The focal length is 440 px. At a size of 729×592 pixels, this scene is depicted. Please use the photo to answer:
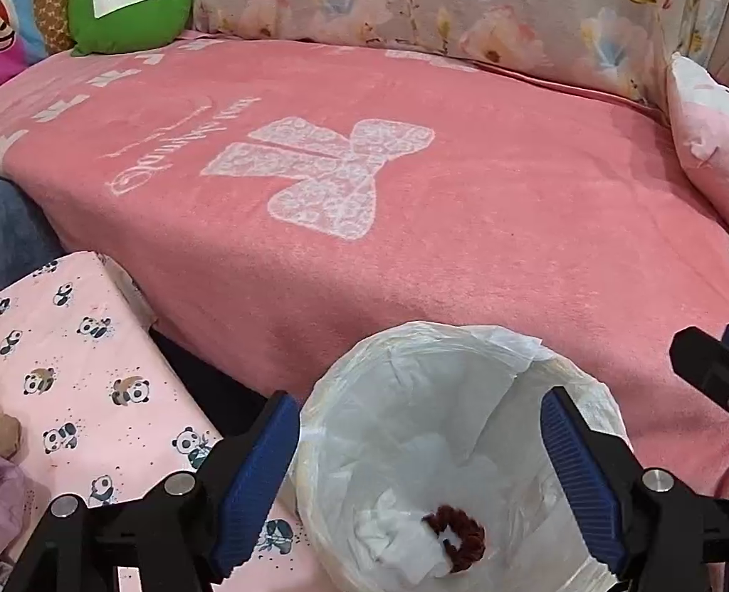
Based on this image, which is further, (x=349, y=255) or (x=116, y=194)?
(x=116, y=194)

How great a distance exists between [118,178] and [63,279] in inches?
5.32

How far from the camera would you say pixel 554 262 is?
1.277ft

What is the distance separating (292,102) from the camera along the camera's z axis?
1.980ft

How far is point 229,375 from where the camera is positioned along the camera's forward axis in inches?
20.61

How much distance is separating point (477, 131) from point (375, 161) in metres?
0.18

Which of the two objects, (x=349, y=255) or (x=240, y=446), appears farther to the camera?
(x=349, y=255)

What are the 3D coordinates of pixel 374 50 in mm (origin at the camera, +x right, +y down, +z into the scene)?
(7, -526, 837)

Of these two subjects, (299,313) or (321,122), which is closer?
(299,313)

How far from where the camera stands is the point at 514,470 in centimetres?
40.8

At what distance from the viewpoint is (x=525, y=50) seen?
2.432ft

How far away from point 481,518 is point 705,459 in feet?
0.82

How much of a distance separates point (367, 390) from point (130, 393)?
0.19m

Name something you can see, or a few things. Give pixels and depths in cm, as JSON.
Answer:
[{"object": "white cloth", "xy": [394, 541], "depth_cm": 38.9}, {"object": "lined bin", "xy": [562, 591], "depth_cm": 20.7}, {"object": "panda sheet", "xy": [77, 356], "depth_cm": 32.5}]

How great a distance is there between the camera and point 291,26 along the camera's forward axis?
895 millimetres

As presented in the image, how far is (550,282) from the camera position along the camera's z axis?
1.212 ft

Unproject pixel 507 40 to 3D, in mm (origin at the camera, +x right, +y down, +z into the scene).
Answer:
(274, -516, 741)

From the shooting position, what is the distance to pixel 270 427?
111 mm
